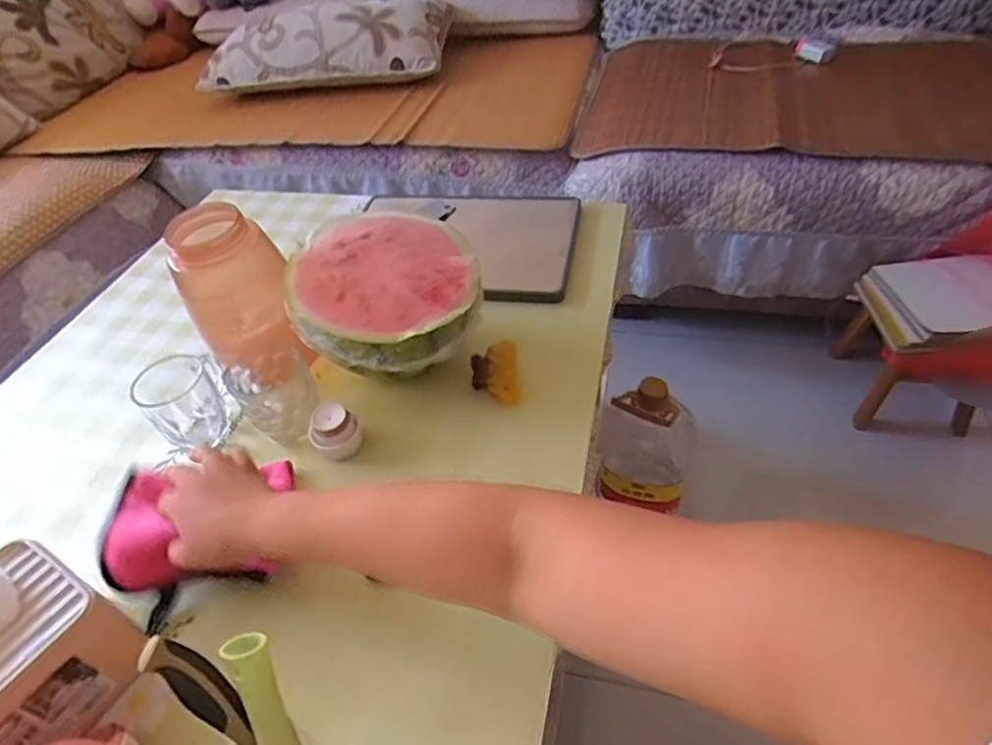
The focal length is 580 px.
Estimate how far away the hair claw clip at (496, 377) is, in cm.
65.6
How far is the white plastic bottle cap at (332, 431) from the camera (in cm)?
60.2
